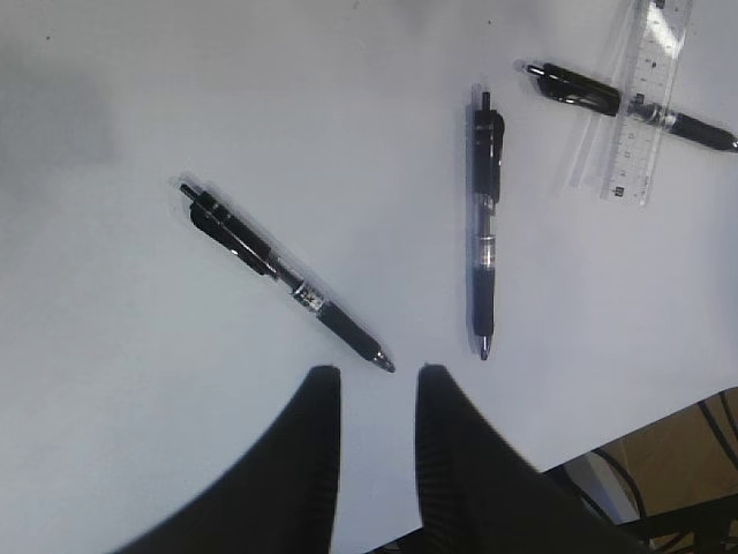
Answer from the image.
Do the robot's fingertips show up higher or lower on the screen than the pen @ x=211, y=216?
lower
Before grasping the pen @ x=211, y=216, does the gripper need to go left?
yes
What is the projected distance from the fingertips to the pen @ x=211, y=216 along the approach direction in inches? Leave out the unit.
6.3
